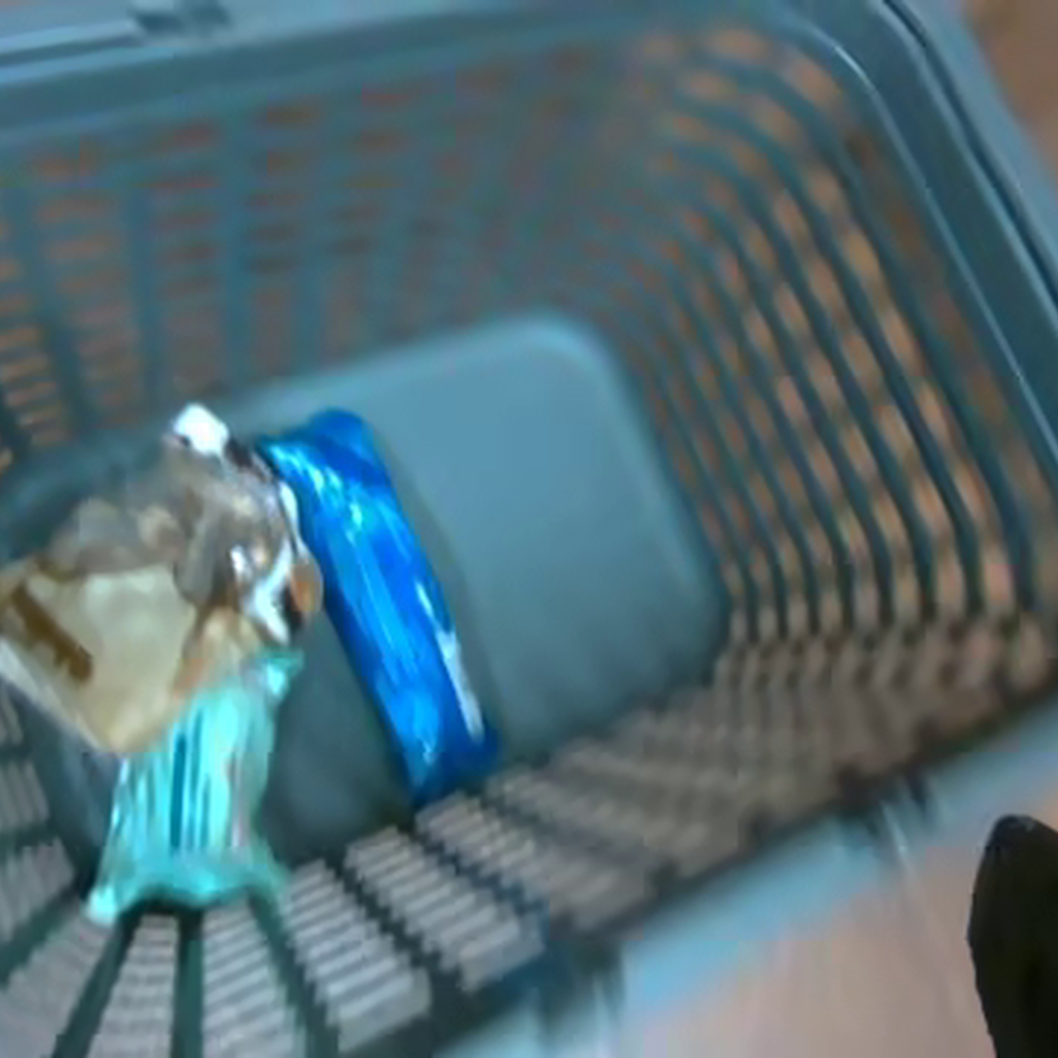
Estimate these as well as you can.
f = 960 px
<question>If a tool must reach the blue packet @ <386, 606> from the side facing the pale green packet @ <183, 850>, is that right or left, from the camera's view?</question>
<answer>left</answer>
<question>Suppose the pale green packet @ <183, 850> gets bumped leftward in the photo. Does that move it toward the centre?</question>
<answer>no</answer>
